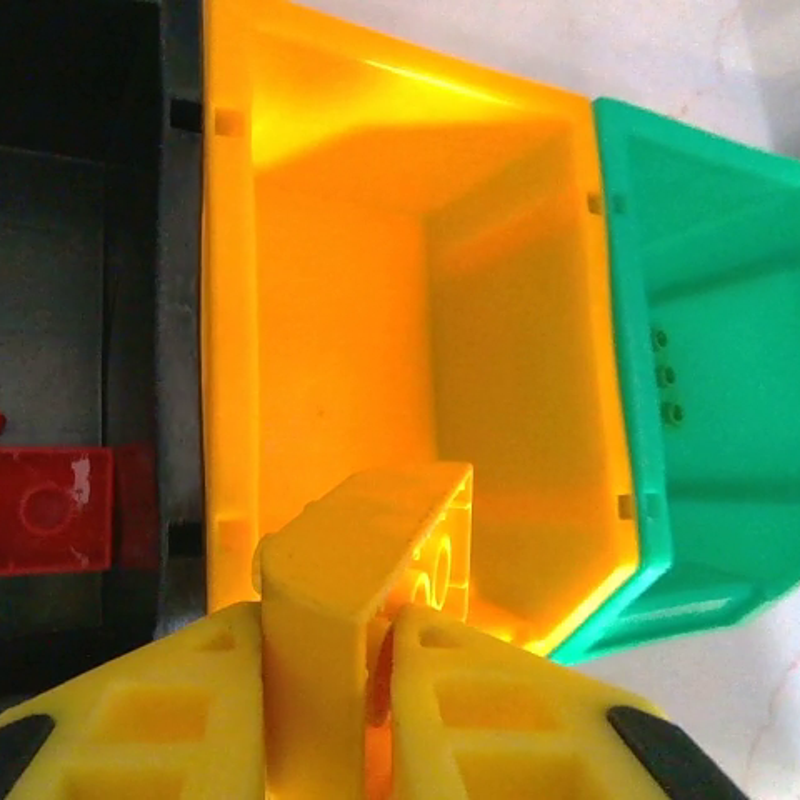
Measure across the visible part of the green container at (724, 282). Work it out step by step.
Actual size: about 18.2 cm
Edge pixels: (700, 629), (736, 145)
Apparent size = sqrt((736 - 700)^2 + (629 - 145)^2) = 485 px
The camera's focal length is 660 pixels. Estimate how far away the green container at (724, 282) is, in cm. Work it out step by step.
Distance from the camera = focal length * actual size / apparent size = 660 * 18.2 / 485 = 24.8 cm
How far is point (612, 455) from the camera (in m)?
0.18
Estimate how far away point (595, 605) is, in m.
0.19
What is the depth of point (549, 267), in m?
0.20
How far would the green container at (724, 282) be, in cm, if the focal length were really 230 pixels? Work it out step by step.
Distance from the camera = focal length * actual size / apparent size = 230 * 18.2 / 485 = 8.6 cm
